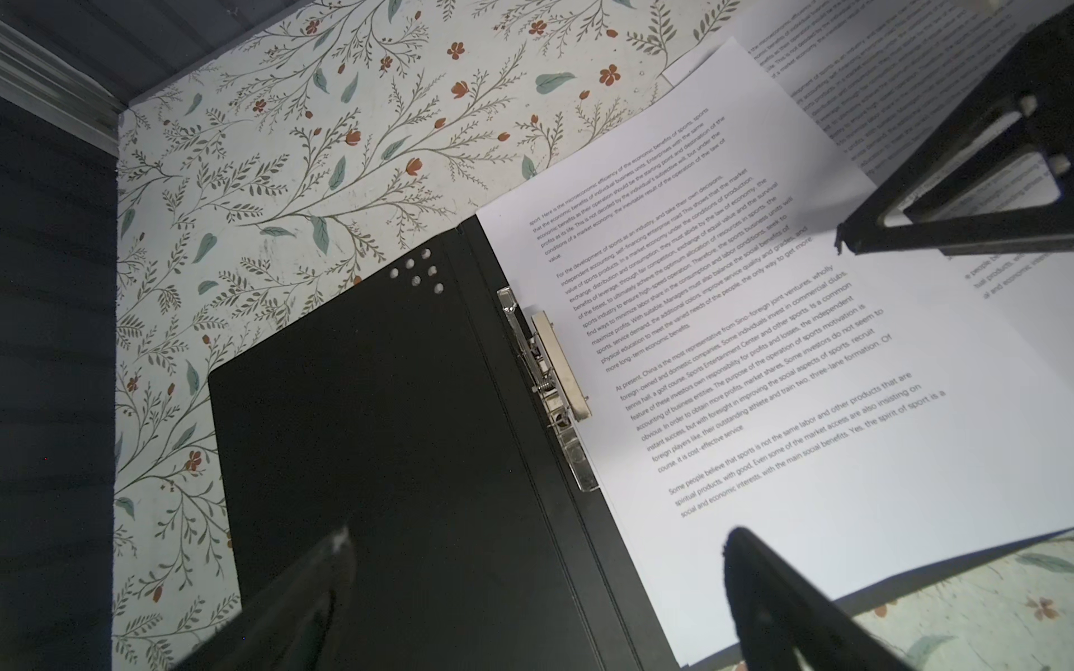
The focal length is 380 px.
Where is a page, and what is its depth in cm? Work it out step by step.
Pixel: (818, 401)
Endpoints: (578, 427), (945, 264)
Size in the image = sqrt((945 - 578)^2 + (427 - 264)^2) = 402 px
Real size ≈ 22.9 cm
Distance from the camera = focal length * real size / size in the image = 380 * 22.9 / 402 = 21.6 cm
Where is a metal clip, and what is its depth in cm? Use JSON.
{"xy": [561, 397], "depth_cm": 23.8}
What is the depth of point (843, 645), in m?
0.061
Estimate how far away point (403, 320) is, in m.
0.288
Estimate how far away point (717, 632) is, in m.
0.205
